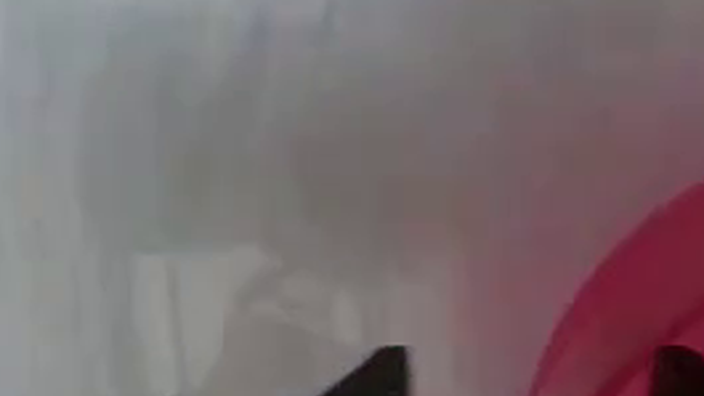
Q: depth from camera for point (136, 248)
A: 145 millimeters.
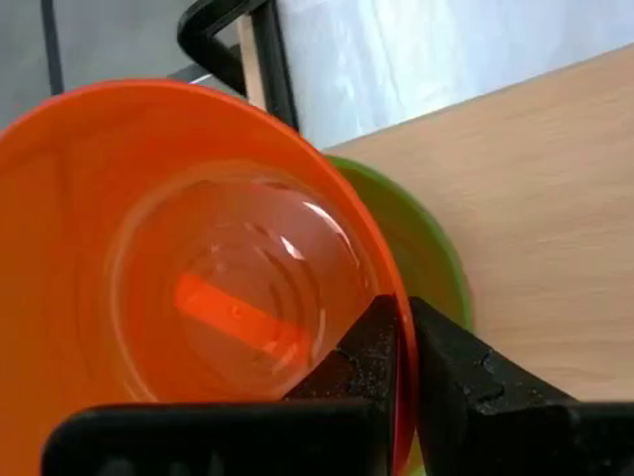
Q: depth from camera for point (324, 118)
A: 395 millimeters.
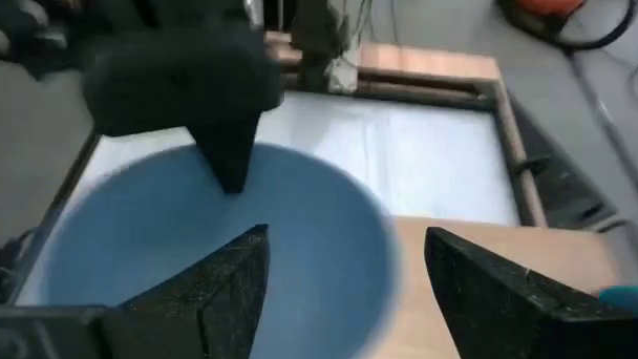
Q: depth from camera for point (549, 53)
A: 2480 millimeters.
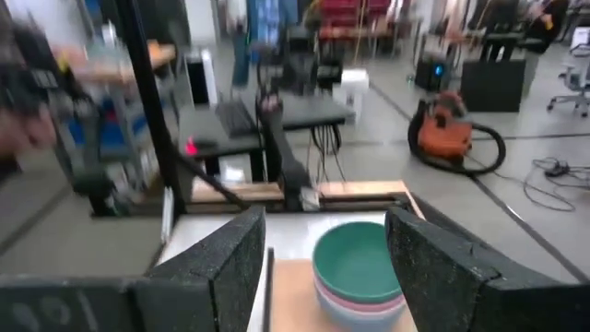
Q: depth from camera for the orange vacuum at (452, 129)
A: 3359 millimeters.
